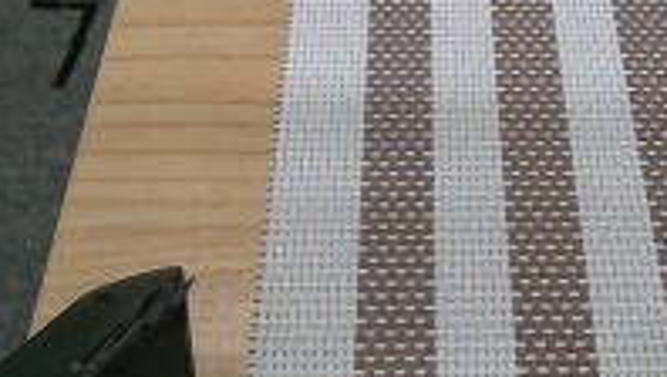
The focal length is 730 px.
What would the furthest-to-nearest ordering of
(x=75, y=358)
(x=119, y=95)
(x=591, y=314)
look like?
1. (x=119, y=95)
2. (x=591, y=314)
3. (x=75, y=358)

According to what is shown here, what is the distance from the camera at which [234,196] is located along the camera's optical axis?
0.392 feet

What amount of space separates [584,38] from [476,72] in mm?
21

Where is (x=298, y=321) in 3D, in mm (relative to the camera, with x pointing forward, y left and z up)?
(106, 5, -19)

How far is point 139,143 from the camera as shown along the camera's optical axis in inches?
5.04

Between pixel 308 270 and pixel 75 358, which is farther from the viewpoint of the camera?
pixel 308 270

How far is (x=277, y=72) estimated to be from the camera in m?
0.13

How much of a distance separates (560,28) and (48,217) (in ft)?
2.93

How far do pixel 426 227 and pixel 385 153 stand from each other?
1.6cm

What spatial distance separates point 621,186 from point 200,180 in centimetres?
6.7

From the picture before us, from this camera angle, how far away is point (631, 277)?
0.10 metres

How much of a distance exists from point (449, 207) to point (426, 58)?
0.03 metres

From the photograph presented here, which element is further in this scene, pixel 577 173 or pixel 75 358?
pixel 577 173

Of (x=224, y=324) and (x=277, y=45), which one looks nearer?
(x=224, y=324)

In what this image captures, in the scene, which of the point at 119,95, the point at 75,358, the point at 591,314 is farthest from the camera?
the point at 119,95

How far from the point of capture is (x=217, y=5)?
14.5 cm

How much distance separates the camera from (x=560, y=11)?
13.4cm

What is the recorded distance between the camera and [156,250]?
4.56 inches

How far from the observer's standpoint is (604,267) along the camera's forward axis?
0.10 metres

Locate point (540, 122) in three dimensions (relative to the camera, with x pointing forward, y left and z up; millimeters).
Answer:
(121, -35, 11)

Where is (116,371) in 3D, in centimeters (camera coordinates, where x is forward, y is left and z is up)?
(7.3, 2.1, -1.8)

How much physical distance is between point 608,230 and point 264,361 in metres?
0.06

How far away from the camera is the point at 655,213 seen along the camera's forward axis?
10.8 centimetres
